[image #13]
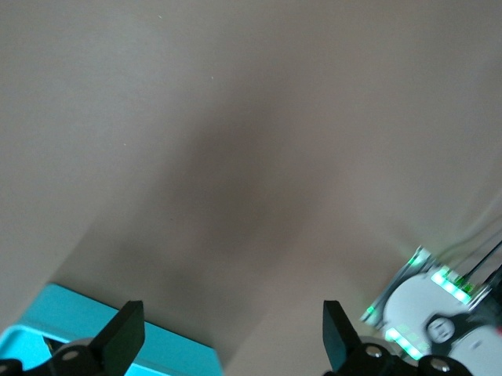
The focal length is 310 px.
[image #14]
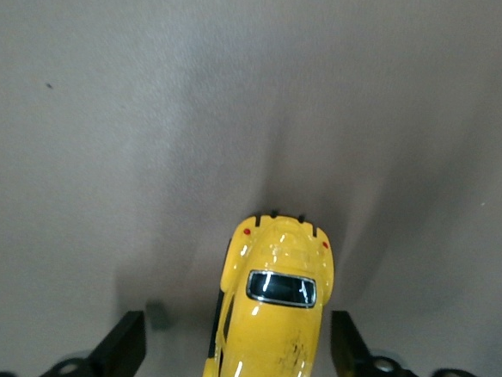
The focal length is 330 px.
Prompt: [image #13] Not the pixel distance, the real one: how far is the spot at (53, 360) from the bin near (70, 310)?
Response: ~35.2 cm

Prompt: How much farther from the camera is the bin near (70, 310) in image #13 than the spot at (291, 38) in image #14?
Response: 26.1 cm

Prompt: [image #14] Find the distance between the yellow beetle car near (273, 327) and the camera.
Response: ~11.8 cm

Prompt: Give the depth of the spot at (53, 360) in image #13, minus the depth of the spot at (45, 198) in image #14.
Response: -4.4 cm

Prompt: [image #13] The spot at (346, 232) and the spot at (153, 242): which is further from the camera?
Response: The spot at (346, 232)

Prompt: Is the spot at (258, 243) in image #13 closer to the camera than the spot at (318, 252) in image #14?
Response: Nope

